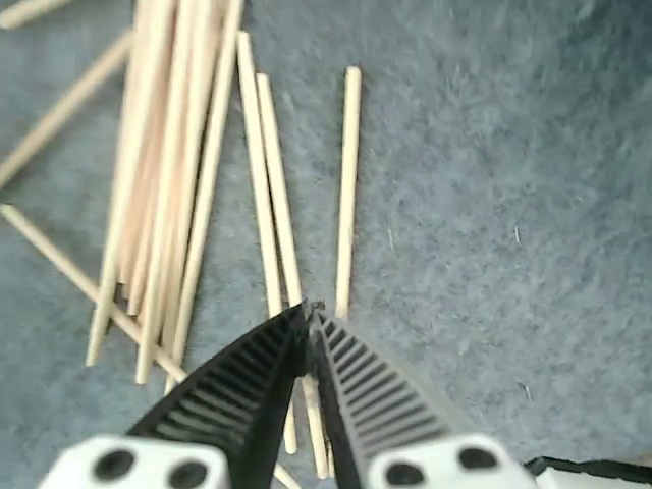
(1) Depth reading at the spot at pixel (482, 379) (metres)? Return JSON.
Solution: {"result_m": 0.211}
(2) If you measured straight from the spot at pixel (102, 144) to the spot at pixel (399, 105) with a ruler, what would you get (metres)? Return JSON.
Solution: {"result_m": 0.121}
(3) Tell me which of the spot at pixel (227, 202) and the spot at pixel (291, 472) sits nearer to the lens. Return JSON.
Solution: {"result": "spot at pixel (227, 202)"}
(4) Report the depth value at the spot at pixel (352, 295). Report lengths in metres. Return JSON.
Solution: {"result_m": 0.203}
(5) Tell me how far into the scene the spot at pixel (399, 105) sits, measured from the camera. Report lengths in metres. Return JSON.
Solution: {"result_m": 0.175}
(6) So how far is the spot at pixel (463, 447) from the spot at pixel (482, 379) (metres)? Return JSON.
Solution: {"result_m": 0.148}
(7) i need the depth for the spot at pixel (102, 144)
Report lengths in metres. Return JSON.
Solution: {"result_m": 0.191}
